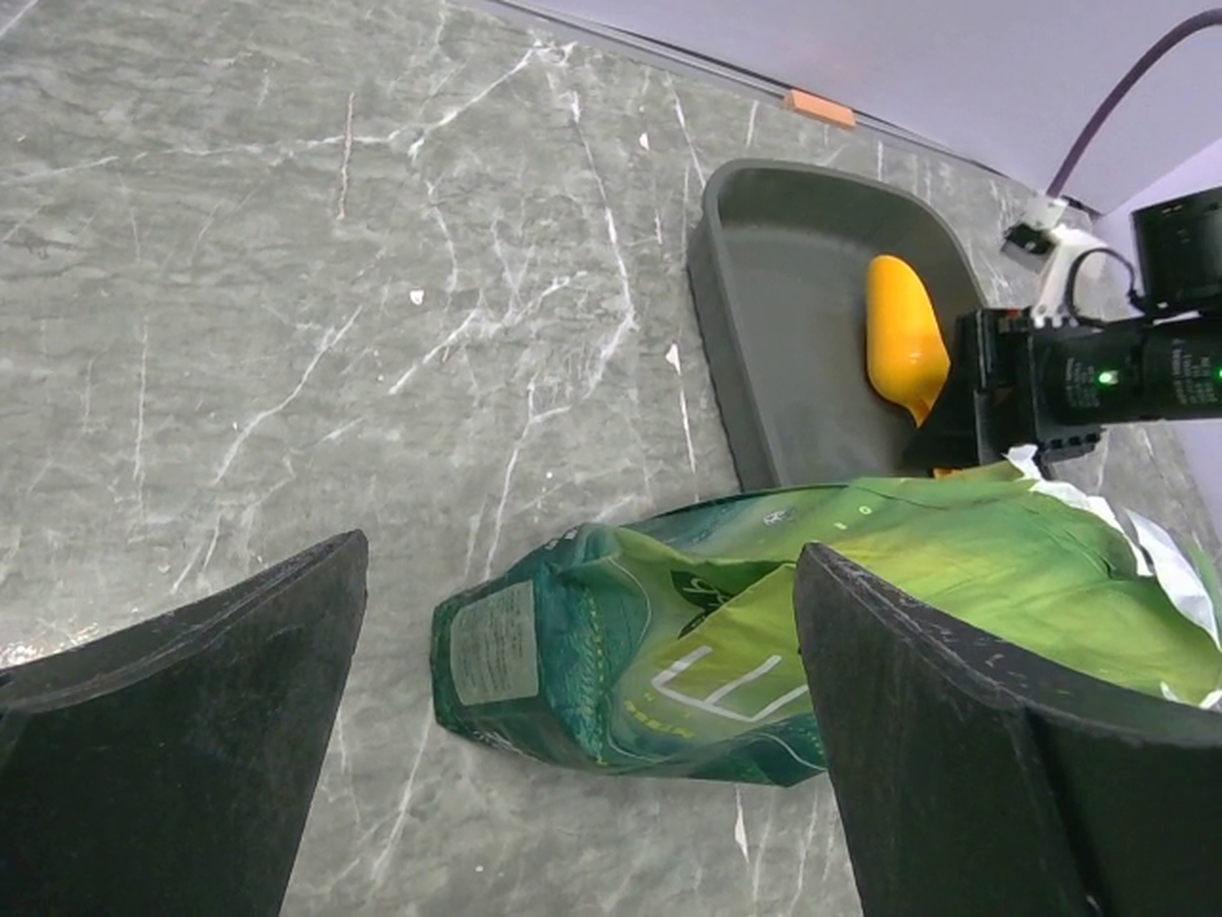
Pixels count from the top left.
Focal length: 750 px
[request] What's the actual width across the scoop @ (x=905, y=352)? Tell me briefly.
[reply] I'd estimate 52 mm.
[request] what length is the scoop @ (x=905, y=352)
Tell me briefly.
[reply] It's about 110 mm long.
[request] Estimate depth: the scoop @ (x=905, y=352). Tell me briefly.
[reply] The scoop @ (x=905, y=352) sits about 551 mm away.
